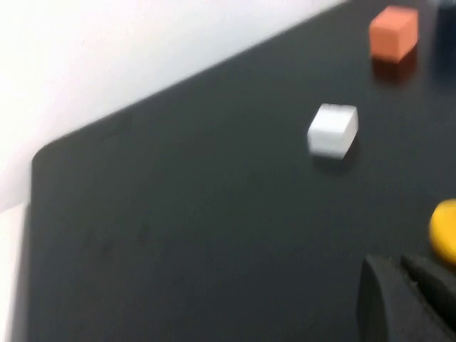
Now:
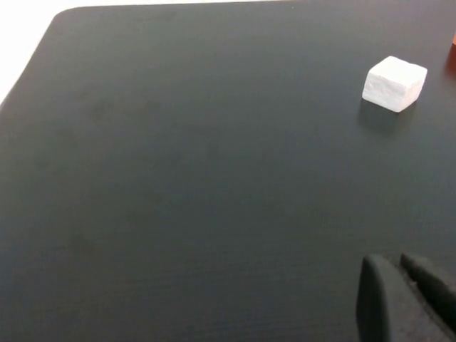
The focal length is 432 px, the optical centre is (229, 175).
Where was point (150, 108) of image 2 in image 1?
[147, 231]
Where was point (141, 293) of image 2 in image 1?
out of view
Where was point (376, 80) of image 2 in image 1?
[316, 136]
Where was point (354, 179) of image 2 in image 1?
[329, 239]
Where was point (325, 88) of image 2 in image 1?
[280, 152]
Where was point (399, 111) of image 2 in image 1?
[345, 153]
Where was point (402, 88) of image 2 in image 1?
[340, 135]
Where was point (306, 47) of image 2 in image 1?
[251, 111]
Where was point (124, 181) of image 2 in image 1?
[153, 314]
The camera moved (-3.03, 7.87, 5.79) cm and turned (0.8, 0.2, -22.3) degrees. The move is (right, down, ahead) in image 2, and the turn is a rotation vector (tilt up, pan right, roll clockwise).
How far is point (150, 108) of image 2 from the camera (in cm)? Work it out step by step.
Same point in image 1: (147, 231)
Lens distortion: small
Corrected for the turn = (147, 231) rotated by (-0.8, -0.2, 22.3) degrees = (129, 201)
Shift in y = 201 - 108 = 93 px
Pixels from centre = 201 - 175 = 26 px
Depth = (focal length * move down - pixels from centre * move ahead) / shift = (432 * 7.87 - 26 * 5.79) / 93 = (3399.84 - 150.54) / 93 = 3249.3 / 93 = 34.9 cm
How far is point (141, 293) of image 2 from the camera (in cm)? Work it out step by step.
Same point in image 1: out of view, so can't triangulate
Depth: about 21.6 cm
